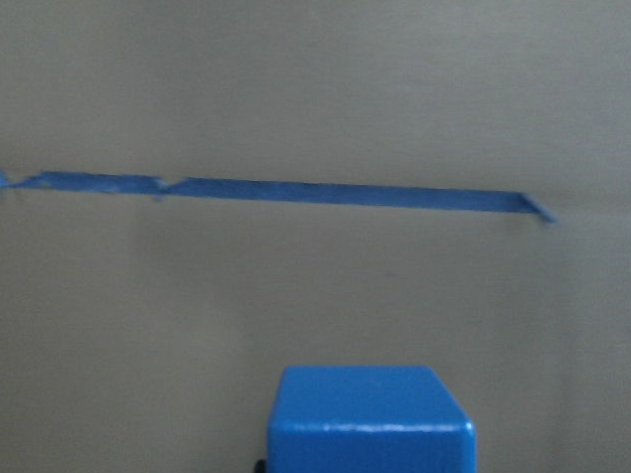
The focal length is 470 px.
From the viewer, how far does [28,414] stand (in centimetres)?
24.2

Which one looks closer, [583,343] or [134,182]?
[583,343]

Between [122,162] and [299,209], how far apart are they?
9.5 cm

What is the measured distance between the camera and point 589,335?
0.218 metres

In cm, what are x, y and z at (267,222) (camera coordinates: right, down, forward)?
(-2.4, -0.7, 23.3)

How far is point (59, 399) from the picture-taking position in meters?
0.241

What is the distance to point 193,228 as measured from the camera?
0.776ft

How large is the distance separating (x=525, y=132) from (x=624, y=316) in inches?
3.86

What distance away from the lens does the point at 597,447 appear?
216mm

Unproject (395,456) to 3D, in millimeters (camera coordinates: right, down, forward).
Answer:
(20, 57, 120)

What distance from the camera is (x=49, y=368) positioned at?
24.2 centimetres

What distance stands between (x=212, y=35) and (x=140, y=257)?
11.9cm

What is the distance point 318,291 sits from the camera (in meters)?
0.230

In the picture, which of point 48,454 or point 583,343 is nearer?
point 583,343

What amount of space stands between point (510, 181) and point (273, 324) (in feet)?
0.443

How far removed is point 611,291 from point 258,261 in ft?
0.555

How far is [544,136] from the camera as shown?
0.729ft

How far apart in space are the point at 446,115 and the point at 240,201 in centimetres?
11.1

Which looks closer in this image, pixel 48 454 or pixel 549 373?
pixel 549 373

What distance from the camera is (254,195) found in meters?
0.234

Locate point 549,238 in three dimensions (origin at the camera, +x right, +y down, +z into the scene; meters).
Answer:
(0.112, 0.001, 0.221)
